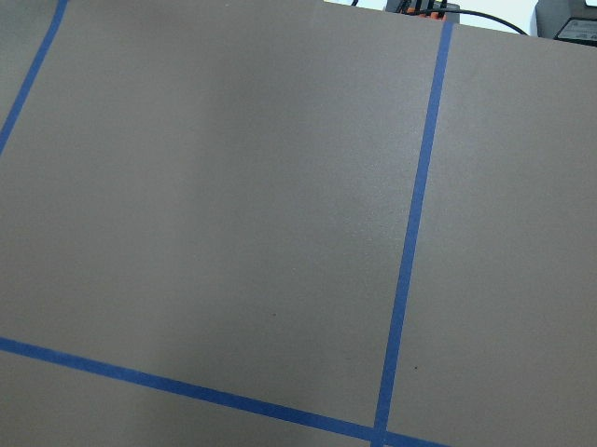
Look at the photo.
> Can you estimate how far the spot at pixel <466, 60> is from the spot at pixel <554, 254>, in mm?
The distance is about 208 mm.
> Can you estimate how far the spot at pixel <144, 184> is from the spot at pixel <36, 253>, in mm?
The distance is about 111 mm.
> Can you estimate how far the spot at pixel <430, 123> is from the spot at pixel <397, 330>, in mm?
The distance is about 198 mm.
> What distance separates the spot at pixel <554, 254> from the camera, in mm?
377 mm from the camera.
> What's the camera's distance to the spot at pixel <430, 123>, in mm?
Looks like 414 mm.
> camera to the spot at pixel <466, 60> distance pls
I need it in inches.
17.0 in.
